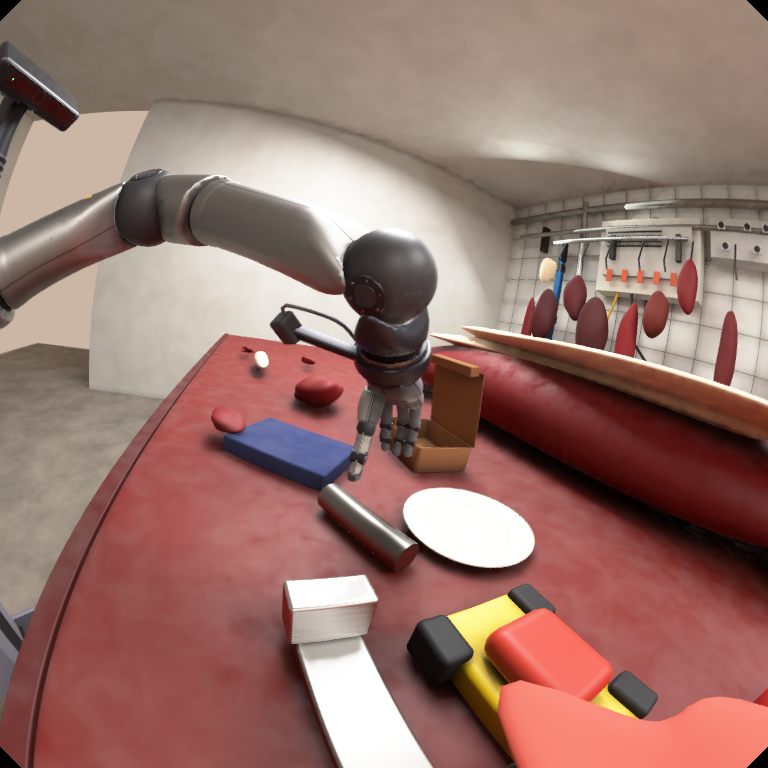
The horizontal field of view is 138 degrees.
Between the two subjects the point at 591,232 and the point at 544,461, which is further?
the point at 591,232

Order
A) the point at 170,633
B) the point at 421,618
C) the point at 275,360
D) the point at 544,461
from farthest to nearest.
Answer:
1. the point at 275,360
2. the point at 544,461
3. the point at 421,618
4. the point at 170,633

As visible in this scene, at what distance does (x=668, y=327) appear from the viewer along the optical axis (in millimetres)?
1990

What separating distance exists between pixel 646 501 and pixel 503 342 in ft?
1.962

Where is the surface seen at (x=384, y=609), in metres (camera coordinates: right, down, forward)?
(0.000, 0.196, 0.229)

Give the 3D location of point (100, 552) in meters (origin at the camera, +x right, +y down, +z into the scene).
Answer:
(-0.255, 0.152, 0.176)

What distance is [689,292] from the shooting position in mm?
1468

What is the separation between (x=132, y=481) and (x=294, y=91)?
132.61 inches

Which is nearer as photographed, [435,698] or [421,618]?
[435,698]

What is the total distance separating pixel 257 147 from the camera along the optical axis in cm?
243.7

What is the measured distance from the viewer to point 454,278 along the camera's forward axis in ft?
12.073

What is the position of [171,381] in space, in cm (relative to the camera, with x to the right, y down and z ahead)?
(-214.6, -2.5, 272.2)

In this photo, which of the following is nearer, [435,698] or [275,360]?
[435,698]

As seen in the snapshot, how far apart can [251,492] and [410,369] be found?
266 mm

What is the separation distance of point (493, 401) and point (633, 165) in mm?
3100

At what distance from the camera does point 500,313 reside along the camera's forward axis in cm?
408.4

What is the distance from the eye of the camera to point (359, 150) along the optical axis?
2838mm

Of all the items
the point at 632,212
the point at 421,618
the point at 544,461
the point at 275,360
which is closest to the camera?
the point at 421,618

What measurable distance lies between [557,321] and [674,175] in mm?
2144

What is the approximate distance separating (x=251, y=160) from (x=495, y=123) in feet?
7.807

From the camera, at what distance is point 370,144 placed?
2.858 metres

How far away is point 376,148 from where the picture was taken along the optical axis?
2896 millimetres

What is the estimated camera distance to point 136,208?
215mm
